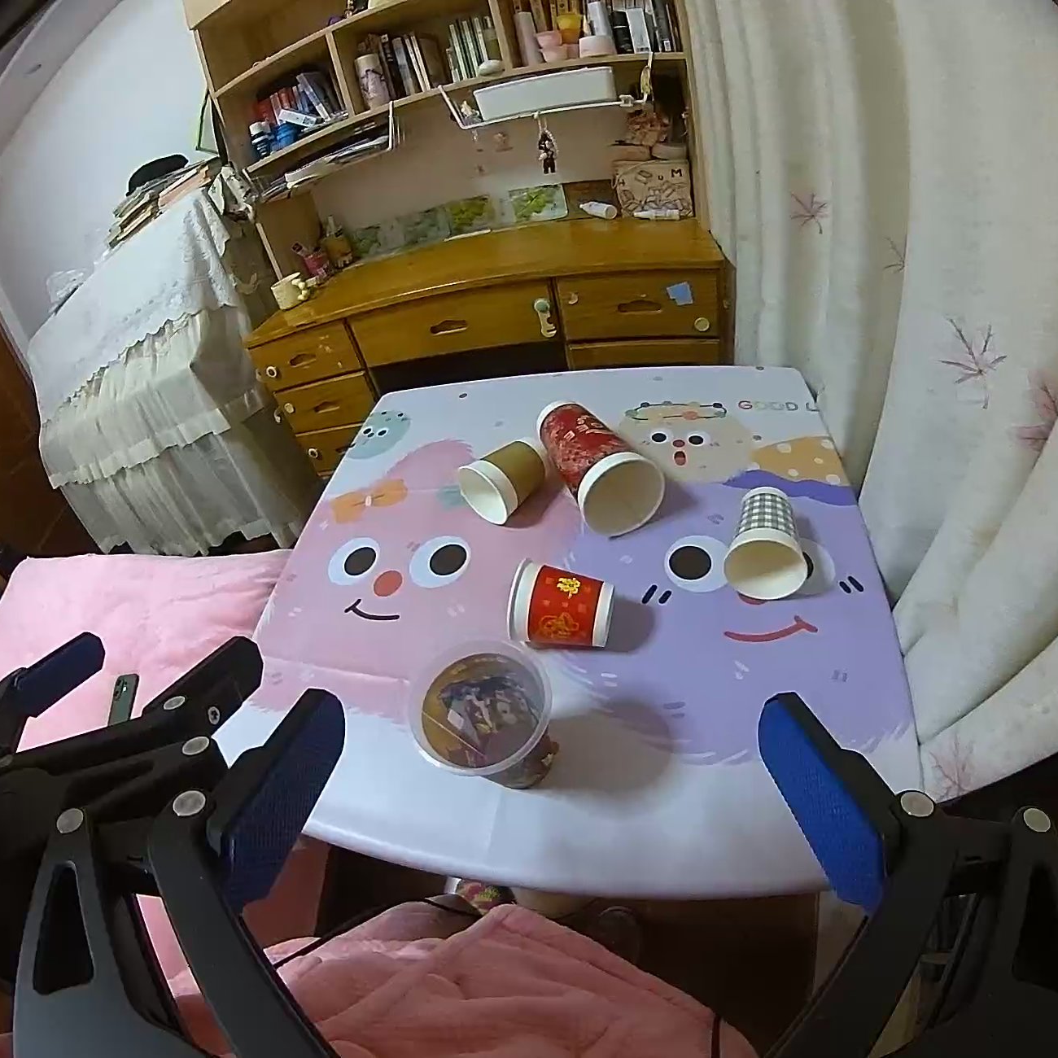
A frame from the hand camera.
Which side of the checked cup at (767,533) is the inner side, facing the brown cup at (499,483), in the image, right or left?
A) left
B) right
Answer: A
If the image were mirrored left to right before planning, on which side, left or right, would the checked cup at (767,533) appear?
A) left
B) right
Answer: A
